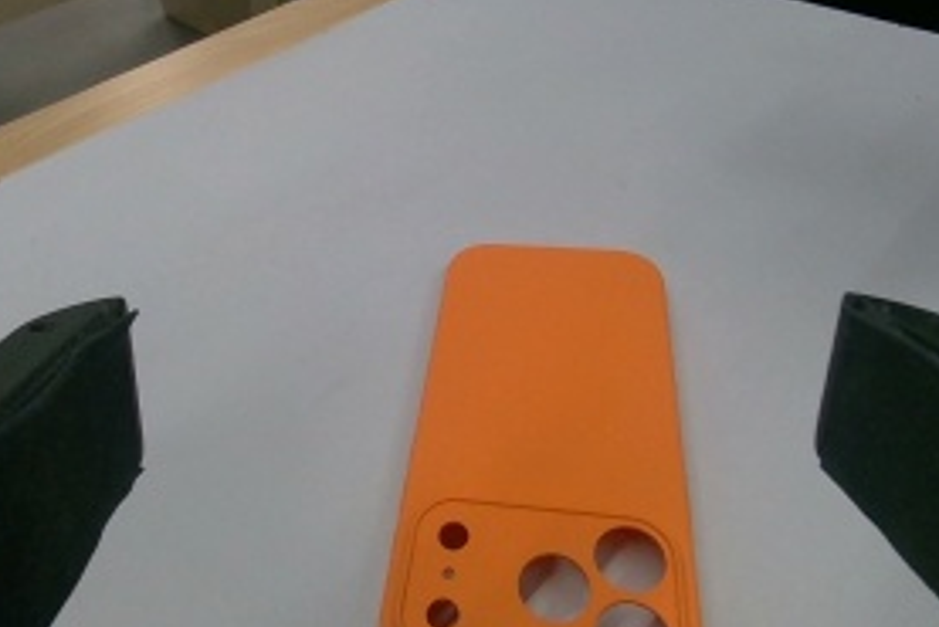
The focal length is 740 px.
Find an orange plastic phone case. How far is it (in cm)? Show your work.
Location: (544, 560)
Endpoints: (411, 467), (683, 467)
Apparent span = 683 - 411 = 272 px
Actual span ~ 7.4 cm
Depth = focal length * actual span / apparent span = 740 * 7.4 / 272 = 20.1 cm
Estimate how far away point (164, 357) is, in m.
0.259
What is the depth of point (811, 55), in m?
0.373
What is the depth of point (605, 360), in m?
0.230
